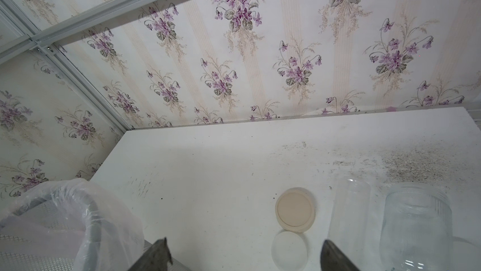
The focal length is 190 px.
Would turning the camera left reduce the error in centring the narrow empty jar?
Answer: No.
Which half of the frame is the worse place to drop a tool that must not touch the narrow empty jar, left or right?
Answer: Right.
